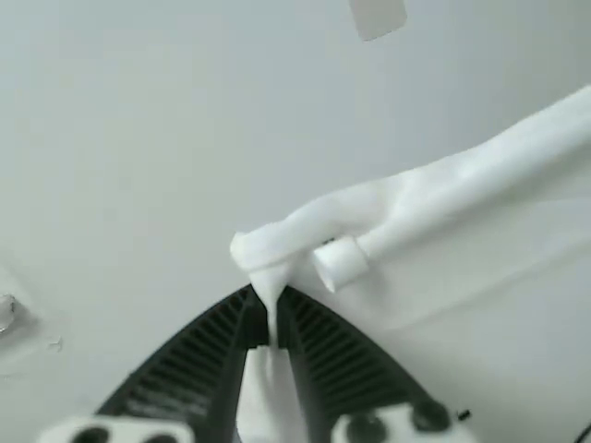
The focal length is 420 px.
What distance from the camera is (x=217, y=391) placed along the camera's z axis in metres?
0.087

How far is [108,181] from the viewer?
1.714ft

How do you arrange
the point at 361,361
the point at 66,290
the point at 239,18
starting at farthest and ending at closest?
the point at 66,290
the point at 239,18
the point at 361,361

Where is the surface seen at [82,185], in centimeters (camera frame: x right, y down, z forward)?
(-26.4, -4.7, 52.3)

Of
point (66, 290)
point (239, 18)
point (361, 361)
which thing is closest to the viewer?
point (361, 361)

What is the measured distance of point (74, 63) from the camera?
498 millimetres

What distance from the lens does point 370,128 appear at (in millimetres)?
518

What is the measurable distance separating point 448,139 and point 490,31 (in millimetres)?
129

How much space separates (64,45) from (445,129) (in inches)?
18.45

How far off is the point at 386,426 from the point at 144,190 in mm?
493

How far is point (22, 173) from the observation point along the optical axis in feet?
1.705

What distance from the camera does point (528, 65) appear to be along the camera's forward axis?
19.52 inches

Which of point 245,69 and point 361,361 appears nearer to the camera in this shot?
point 361,361

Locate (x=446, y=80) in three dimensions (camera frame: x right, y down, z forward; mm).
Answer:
(182, -169, 499)

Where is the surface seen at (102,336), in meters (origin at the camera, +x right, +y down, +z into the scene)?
(-0.258, 0.153, 0.564)

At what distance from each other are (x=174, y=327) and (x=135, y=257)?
0.356 feet

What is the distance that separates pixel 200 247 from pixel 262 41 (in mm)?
262

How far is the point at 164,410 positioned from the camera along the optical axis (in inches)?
3.17

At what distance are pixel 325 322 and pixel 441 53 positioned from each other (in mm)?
475

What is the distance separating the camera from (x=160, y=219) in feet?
1.712

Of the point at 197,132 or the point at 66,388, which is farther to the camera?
the point at 66,388

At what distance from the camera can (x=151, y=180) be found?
1.696 feet

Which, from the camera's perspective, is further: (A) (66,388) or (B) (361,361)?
(A) (66,388)
